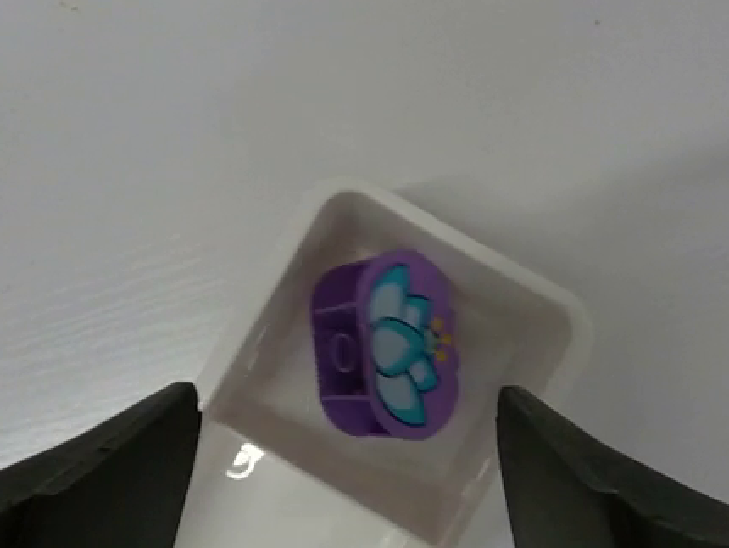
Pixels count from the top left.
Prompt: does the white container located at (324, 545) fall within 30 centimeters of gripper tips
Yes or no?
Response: Yes

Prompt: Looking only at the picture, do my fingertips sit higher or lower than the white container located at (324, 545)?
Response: Higher

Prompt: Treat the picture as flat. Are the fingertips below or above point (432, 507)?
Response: Above

